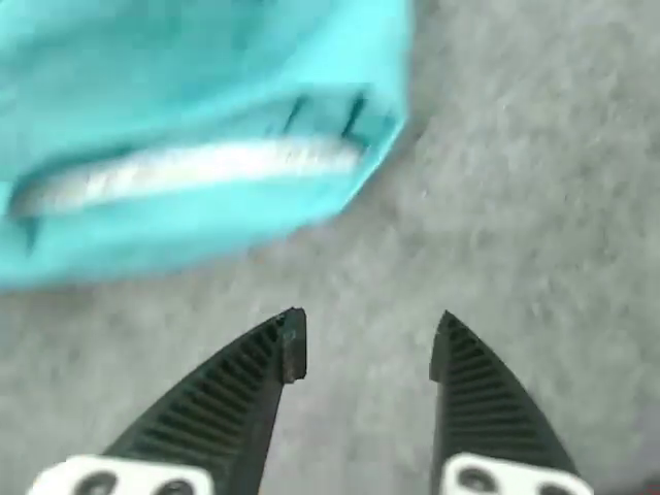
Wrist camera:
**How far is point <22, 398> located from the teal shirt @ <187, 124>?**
14.7 cm

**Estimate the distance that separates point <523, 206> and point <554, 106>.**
4.1 cm

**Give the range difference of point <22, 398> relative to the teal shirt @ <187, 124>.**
3.3 cm

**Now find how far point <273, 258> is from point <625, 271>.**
15.5 cm

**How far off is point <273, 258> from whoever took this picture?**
19.6 cm

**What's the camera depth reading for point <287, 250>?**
19.5 cm

